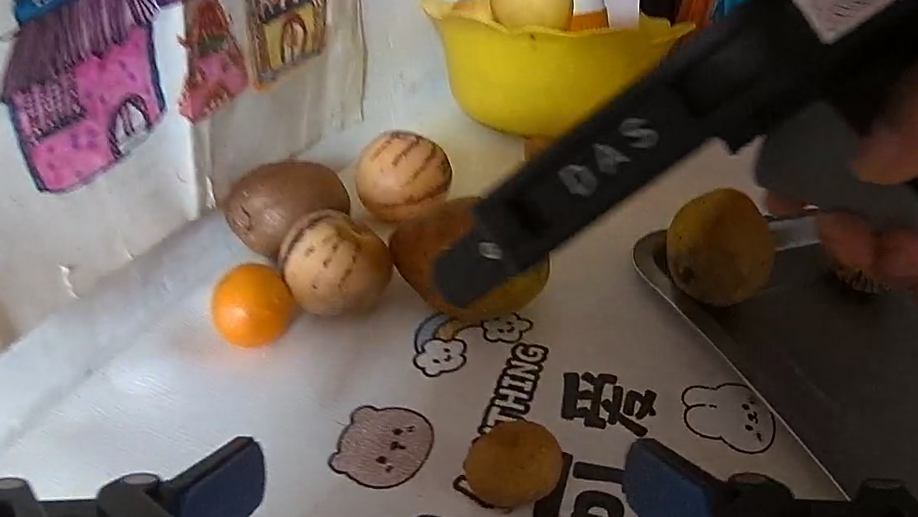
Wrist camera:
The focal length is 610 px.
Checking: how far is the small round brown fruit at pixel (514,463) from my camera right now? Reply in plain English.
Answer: Roughly 0.174 metres.
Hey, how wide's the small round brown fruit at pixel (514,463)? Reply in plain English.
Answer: Just about 0.030 metres.
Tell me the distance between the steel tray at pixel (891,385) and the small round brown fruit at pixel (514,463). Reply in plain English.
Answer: About 0.189 metres, straight-line.
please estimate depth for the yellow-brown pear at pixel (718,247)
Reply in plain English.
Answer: Roughly 0.245 metres from the viewpoint.
